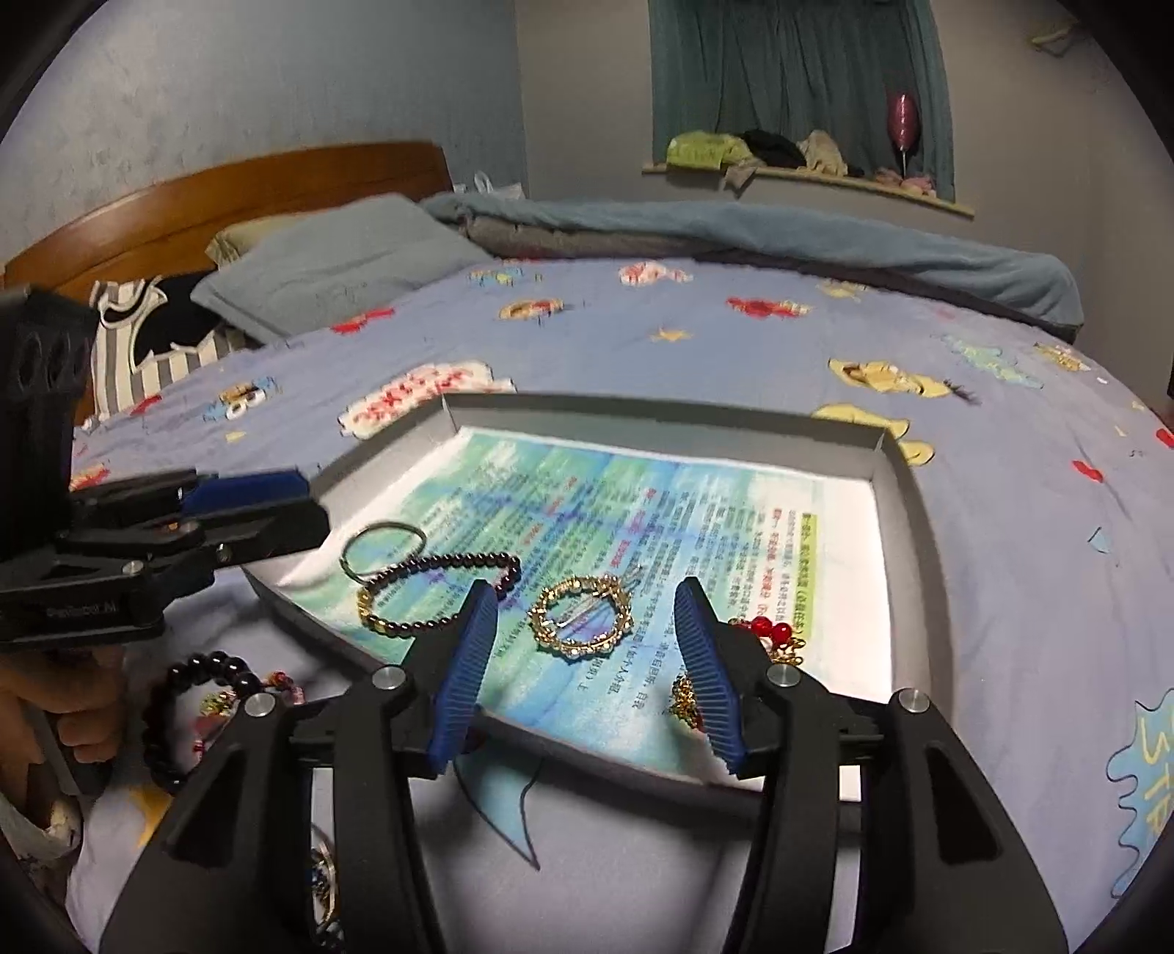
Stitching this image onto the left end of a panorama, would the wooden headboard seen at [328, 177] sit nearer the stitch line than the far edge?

No.

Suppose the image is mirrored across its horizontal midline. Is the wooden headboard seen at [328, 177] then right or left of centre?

Left.

